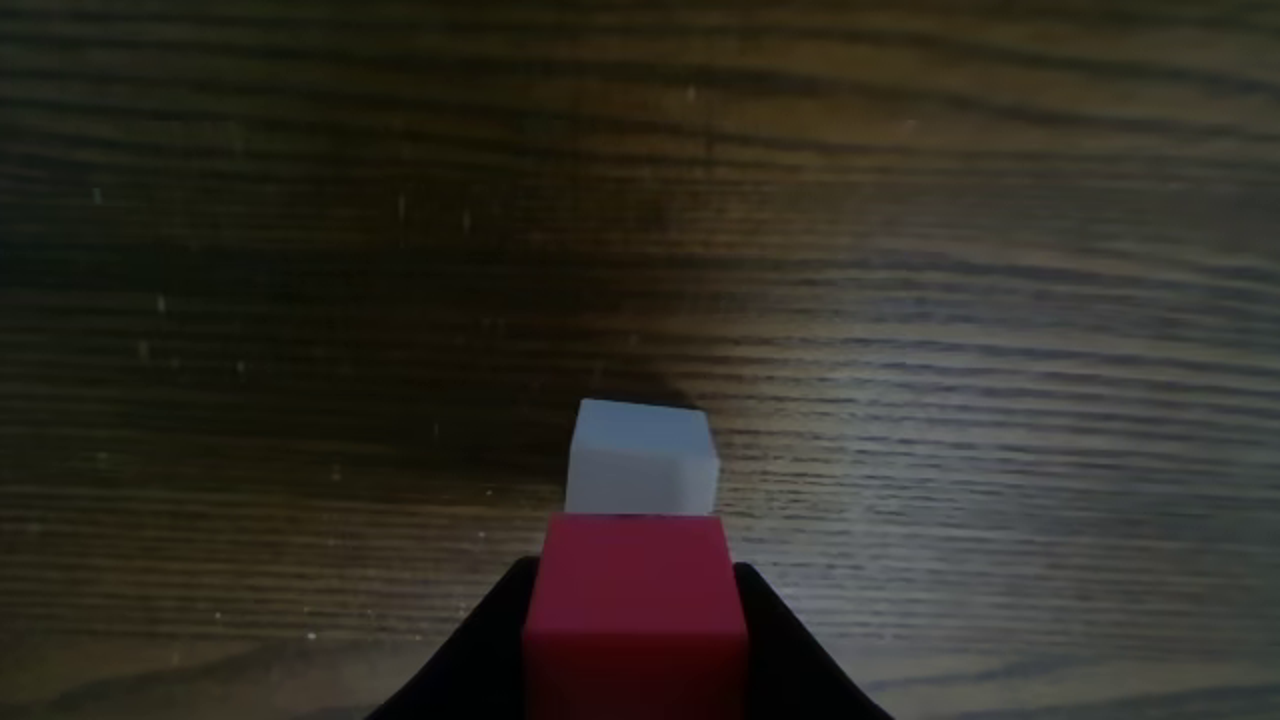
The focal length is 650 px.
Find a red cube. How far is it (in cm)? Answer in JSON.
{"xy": [639, 631], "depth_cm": 7.3}
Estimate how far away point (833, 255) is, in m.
0.129
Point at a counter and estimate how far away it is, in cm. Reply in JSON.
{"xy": [301, 239], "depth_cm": 12.8}
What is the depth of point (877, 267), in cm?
12.9
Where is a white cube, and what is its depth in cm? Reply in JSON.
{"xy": [645, 459], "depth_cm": 11.3}
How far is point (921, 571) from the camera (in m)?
0.145
